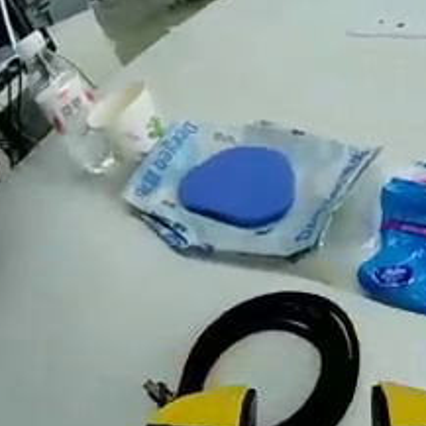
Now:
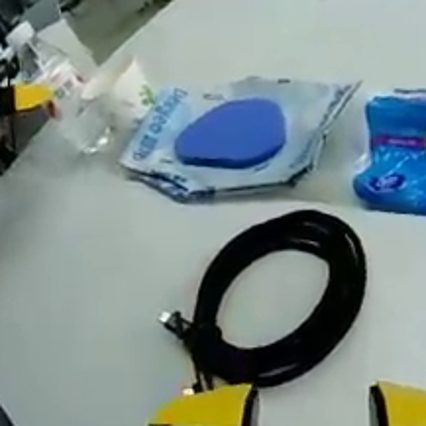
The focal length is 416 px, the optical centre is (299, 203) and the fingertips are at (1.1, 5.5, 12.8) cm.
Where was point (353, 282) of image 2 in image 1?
[345, 378]
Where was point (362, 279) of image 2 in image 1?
[354, 375]
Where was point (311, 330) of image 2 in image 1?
[299, 421]
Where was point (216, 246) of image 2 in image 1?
[210, 314]
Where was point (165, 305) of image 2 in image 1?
[152, 370]
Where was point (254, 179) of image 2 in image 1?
[255, 245]
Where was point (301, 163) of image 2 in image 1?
[306, 240]
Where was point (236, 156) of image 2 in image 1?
[240, 213]
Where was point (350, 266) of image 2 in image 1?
[344, 359]
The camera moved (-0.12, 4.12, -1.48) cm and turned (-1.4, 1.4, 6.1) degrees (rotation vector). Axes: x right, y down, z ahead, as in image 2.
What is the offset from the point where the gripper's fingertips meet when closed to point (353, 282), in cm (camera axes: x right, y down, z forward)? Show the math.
Same point in image 1: (345, 378)
Lens distortion: too large to triangulate
Estimated depth ≈ 20.8 cm
Right of the camera = (x - centre x) * depth / focal length = (353 - 299) * 20.8 / 416 = 2.7 cm
Down from the camera = (y - centre y) * depth / focal length = (282 - 203) * 20.8 / 416 = 4.0 cm
From the fingertips = (right, down, depth) - fingertips = (2.7, 4.0, 20.8) - (1.1, 5.5, 12.8) = (1.6, -1.5, 8.0) cm
Between the fingers? no
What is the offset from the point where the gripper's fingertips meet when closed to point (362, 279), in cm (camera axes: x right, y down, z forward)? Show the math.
Same point in image 1: (354, 375)
Lens distortion: too large to triangulate
Estimated depth ≈ 20.8 cm
Right of the camera = (x - centre x) * depth / focal length = (362 - 299) * 20.8 / 416 = 3.2 cm
Down from the camera = (y - centre y) * depth / focal length = (279 - 203) * 20.8 / 416 = 3.8 cm
From the fingertips = (right, down, depth) - fingertips = (3.2, 3.8, 20.8) - (1.1, 5.5, 12.8) = (2.1, -1.7, 8.0) cm
Between the fingers? no
